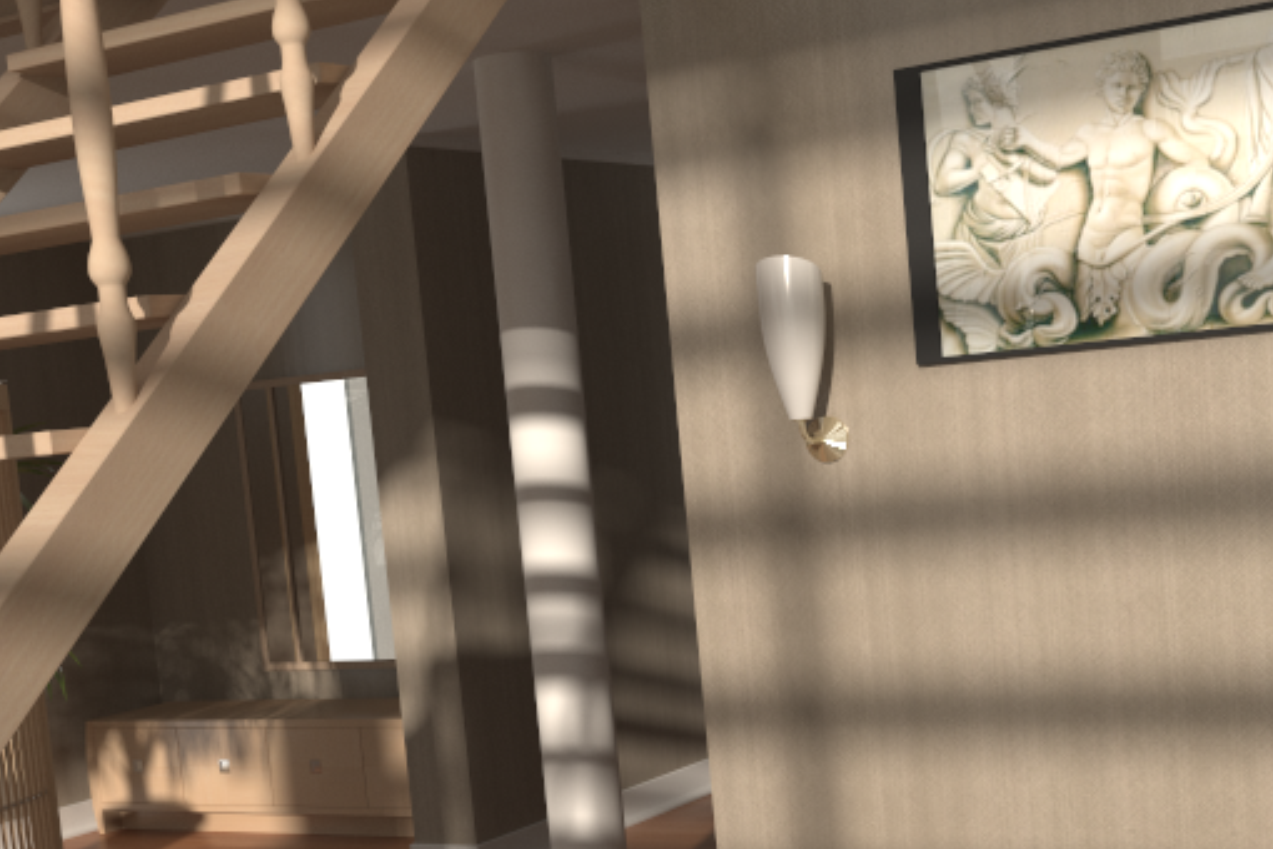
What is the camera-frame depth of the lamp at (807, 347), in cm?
376.2
